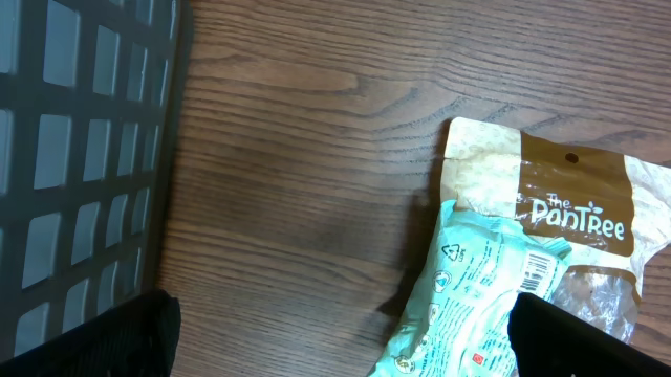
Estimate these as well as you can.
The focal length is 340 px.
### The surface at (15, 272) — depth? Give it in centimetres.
Around 11.3 centimetres

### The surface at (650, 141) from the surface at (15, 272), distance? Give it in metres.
Around 0.330 metres

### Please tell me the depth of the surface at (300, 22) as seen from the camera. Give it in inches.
Around 8.8 inches

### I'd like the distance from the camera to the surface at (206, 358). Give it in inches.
Around 10.1 inches

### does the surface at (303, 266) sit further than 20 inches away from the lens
No

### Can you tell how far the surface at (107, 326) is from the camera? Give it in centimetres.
Around 7.3 centimetres

